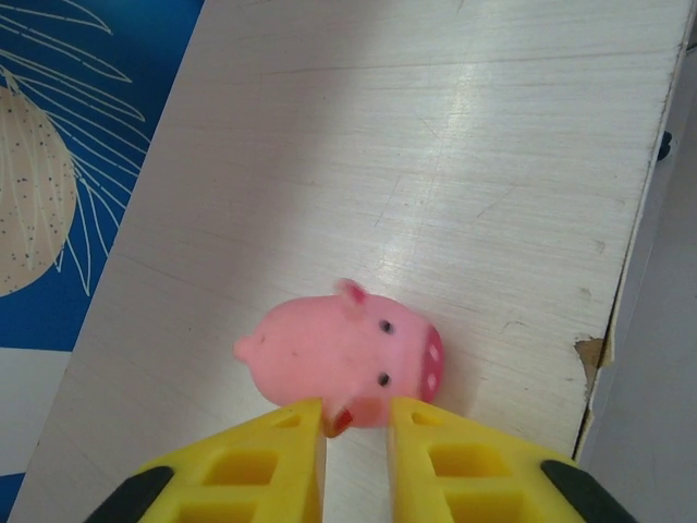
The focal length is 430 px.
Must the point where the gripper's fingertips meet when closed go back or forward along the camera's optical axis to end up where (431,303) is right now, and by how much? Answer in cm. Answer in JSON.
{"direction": "forward", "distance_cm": 1.8}

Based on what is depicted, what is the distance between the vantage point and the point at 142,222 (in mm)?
189

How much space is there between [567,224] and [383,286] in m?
0.049

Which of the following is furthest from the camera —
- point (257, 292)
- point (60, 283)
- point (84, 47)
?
point (60, 283)

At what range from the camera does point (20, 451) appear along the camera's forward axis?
1.309 feet

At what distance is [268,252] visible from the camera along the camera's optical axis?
0.146 metres

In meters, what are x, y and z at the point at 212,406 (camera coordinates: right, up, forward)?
(-0.045, -0.049, 0.142)

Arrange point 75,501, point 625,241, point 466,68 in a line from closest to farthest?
point 625,241
point 466,68
point 75,501

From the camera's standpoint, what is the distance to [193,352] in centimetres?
15.3

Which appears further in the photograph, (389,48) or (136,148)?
(136,148)

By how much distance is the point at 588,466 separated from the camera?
0.368 meters

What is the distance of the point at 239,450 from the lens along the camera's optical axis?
71 mm

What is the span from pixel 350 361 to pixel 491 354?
0.116 ft

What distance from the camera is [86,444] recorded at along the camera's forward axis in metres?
0.171

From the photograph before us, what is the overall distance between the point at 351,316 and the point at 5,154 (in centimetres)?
36.1

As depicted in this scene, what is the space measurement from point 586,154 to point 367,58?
0.258 feet

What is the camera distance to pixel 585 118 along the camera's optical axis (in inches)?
4.05

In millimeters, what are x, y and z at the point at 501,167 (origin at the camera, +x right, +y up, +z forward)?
(40, 24, 111)

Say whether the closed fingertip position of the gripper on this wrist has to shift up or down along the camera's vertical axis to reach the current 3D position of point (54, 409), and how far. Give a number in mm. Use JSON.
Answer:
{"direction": "down", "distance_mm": 31}

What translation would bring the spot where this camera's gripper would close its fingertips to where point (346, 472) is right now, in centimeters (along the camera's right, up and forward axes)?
(-0.2, -2.1, 1.9)

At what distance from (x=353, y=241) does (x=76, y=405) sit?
0.145m

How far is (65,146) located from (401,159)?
345 millimetres

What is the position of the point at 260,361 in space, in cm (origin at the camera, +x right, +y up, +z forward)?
(-2.0, -2.3, 9.8)

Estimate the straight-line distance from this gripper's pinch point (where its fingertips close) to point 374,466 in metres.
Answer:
0.024

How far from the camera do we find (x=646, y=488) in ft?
1.135

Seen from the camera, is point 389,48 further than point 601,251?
Yes

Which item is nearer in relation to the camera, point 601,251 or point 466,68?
point 601,251
